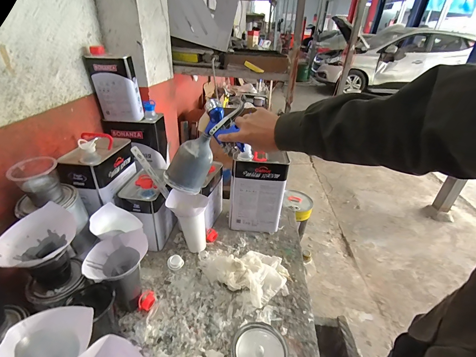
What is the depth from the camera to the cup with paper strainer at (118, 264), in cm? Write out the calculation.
Opposite edges: (129, 231), (129, 311)
True span across the line of sight ≈ 17.6 cm
Span in the image = 311 − 231 = 80 px
Focal length ≈ 250 px
Depth = focal length × true span / span in the image = 250 × 17.6 / 80 = 55.0 cm
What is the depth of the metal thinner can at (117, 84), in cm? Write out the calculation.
Opposite edges: (106, 55), (122, 122)
True span across the line of sight ≈ 20.2 cm
Span in the image = √((122 − 106)² + (122 − 55)²) = 69 px
Depth = focal length × true span / span in the image = 250 × 20.2 / 69 = 73.2 cm
